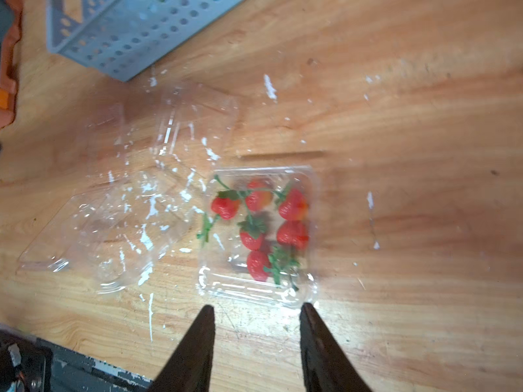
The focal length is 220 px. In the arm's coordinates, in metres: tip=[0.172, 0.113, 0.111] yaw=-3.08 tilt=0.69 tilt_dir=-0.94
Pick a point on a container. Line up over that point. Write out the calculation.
Container: pixel (233, 274)
Going straight down, the gripper lands at: (309, 268)
Error right in the image ≈ -0.074 m
Error up in the image ≈ -0.011 m
Image right, in the arm's axes = (cos(yaw), sin(yaw)) = (cos(-3.08), sin(-3.08)) = (-0.998, -0.062)
Image up, in the arm's axes = (-sin(yaw), cos(yaw)) = (0.062, -0.998)
Move = error right * image right + error up * image up = -0.074 * (-0.998, -0.062) + (-0.011) * (0.062, -0.998) = (0.073, 0.016) m
Goal = tip + move = (0.172, 0.113) + (0.073, 0.016) = (0.245, 0.129) m
Distance to move = sqrt(0.073^2 + 0.016^2) = 0.075 m
Lined up to begin with (within 0.02 m)? 0.075 >= 0.02, so no
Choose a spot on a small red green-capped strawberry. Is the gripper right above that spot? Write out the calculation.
Small red green-capped strawberry: pixel (253, 227)
Going straight down, the gripper lands at: (309, 268)
Error right in the image ≈ -0.053 m
Error up in the image ≈ 0.031 m
Image right, in the arm's axes = (cos(yaw), sin(yaw)) = (cos(-3.08), sin(-3.08)) = (-0.998, -0.062)
Image up, in the arm's axes = (-sin(yaw), cos(yaw)) = (0.062, -0.998)
Move = error right * image right + error up * image up = -0.053 * (-0.998, -0.062) + 0.031 * (0.062, -0.998) = (0.055, -0.028) m
Goal = tip + move = (0.172, 0.113) + (0.055, -0.028) = (0.227, 0.085) m
Distance to move = sqrt(0.055^2 + (-0.028)^2) = 0.062 m
Lined up (within 0.02 m)? 0.062 >= 0.02, so no
